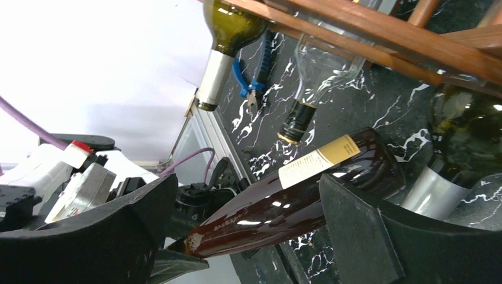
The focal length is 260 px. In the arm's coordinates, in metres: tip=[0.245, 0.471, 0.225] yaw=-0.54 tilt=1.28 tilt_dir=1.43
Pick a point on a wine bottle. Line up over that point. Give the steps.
Wine bottle: pixel (466, 118)
Going straight down, the gripper lands at: (399, 185)
Gap right in the image: about 0.084 m
Gap up in the image: about 0.034 m
Image right, in the arm's axes = (cos(yaw), sin(yaw)) = (cos(-0.54), sin(-0.54)) = (0.858, -0.514)
Image up, in the arm's axes = (-sin(yaw), cos(yaw)) = (0.514, 0.858)
Move = gap right * image right + gap up * image up = 0.084 * (0.858, -0.514) + 0.034 * (0.514, 0.858) = (0.090, -0.014) m
Target = tip + move = (0.245, 0.471) + (0.090, -0.014) = (0.335, 0.457) m
Distance to move = sqrt(0.090^2 + (-0.014)^2) = 0.091 m
Lined up before moving (within 0.02 m)? 0.091 >= 0.02, so no
